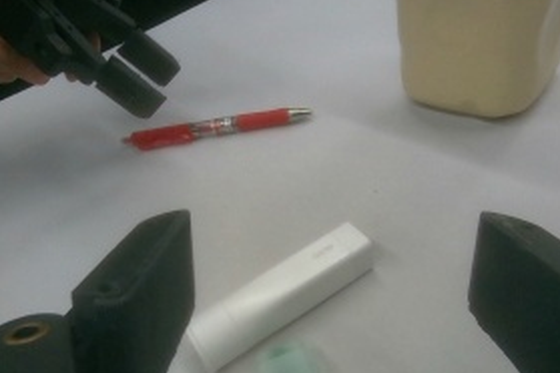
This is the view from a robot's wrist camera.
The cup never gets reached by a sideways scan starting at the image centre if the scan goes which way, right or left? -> left
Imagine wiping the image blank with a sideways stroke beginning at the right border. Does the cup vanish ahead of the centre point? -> yes
